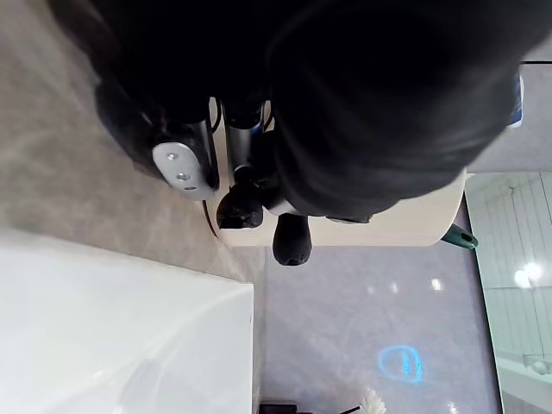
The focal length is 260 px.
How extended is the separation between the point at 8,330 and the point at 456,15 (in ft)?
0.370

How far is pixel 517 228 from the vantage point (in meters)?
0.356

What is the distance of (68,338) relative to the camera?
0.295 ft

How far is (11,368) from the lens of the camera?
3.05 inches

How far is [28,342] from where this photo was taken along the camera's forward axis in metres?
0.074

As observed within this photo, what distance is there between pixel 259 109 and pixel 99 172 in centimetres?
5.1

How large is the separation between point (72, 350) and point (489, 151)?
50.9 cm

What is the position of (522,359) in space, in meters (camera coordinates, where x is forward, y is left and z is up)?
(0.316, -0.292, -0.174)

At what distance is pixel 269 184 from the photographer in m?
0.097

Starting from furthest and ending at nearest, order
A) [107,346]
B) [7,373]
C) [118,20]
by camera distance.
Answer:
[107,346]
[7,373]
[118,20]

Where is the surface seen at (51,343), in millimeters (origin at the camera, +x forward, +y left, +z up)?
(83, 74, -41)

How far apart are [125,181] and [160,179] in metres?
0.022

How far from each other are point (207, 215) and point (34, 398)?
96mm

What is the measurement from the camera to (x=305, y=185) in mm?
67

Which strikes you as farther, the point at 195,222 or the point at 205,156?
the point at 195,222

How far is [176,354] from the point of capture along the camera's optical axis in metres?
0.207

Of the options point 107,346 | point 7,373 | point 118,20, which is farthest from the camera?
point 107,346

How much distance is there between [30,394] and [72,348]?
2.2 centimetres

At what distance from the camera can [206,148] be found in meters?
0.090

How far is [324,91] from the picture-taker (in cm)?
4.7

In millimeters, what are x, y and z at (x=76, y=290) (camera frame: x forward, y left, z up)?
(72, 57, -20)
